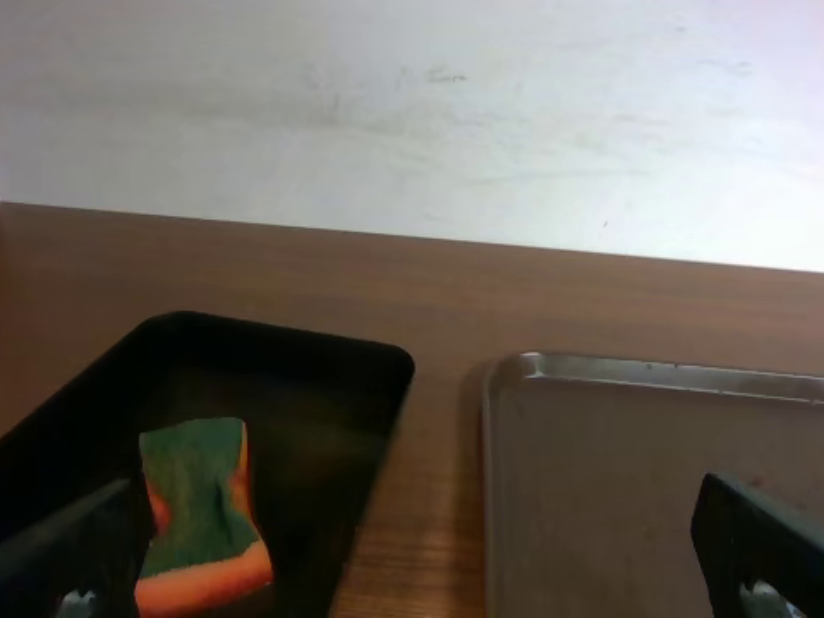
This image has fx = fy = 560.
* **the brown tray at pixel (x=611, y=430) left/right of gripper:** Right
* **the brown tray z-depth:** 36.4 centimeters
